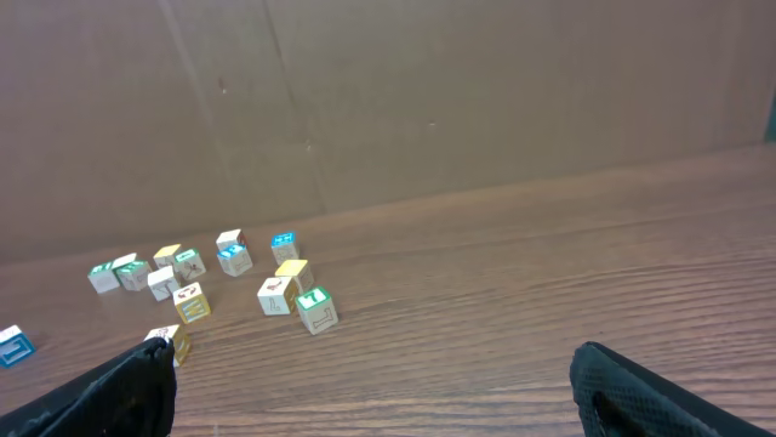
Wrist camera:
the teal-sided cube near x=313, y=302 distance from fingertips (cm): 30
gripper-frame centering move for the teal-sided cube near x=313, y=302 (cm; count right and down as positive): [-7, 16]
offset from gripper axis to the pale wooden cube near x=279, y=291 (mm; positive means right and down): [-113, 173]
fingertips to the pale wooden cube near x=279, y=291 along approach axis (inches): 11
